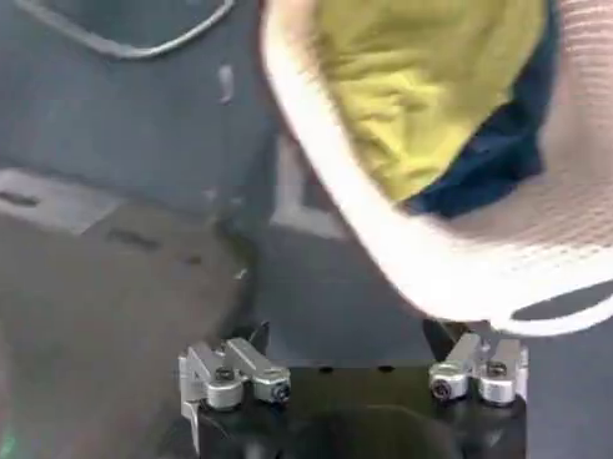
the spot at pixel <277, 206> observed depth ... 0.66 m
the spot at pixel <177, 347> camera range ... 0.51 m
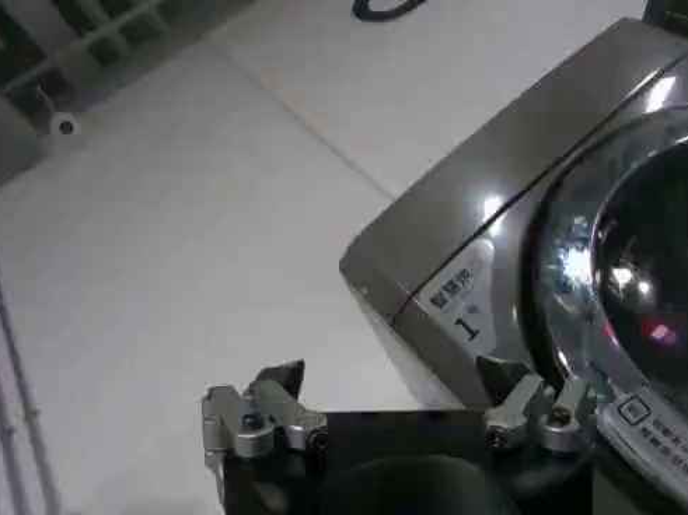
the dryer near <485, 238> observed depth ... 0.62 m
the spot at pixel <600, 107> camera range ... 0.66 m
